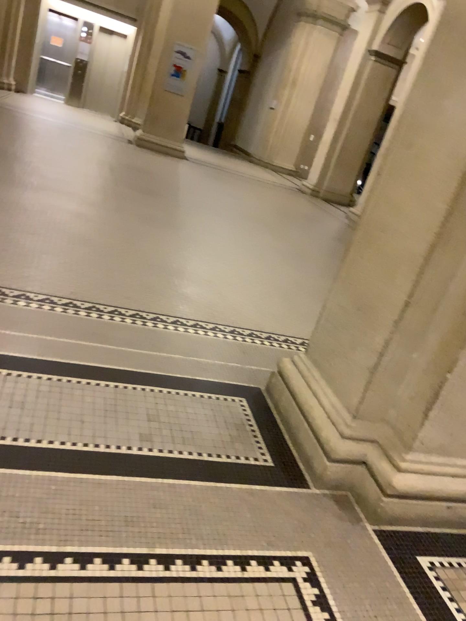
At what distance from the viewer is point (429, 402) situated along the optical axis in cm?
193

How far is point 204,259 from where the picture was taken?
176 inches

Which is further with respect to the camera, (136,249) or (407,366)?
(136,249)

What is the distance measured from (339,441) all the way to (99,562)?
3.38 ft

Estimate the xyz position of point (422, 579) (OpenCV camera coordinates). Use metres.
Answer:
(0.64, 0.94, 1.75)

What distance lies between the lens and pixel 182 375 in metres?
2.55

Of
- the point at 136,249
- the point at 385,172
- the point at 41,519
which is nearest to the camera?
the point at 41,519

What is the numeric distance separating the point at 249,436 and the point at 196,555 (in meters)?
0.73

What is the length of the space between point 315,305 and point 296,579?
9.23 ft

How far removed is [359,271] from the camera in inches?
84.8

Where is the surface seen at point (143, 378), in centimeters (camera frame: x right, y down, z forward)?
(-42, 35, 241)

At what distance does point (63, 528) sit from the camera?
1516mm

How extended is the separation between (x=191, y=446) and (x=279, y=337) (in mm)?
1342

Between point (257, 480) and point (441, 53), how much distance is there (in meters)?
1.72

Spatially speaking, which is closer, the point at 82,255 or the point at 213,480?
the point at 213,480

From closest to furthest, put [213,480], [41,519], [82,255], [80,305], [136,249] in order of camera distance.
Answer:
1. [41,519]
2. [213,480]
3. [80,305]
4. [82,255]
5. [136,249]

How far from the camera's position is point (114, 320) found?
2.90m

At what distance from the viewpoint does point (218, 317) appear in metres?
3.37

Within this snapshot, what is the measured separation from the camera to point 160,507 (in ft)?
5.60

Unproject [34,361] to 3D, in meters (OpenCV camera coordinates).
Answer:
(-0.88, 0.26, 2.29)

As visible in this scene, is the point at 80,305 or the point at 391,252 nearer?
the point at 391,252

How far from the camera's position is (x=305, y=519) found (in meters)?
1.85

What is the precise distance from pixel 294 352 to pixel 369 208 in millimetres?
887
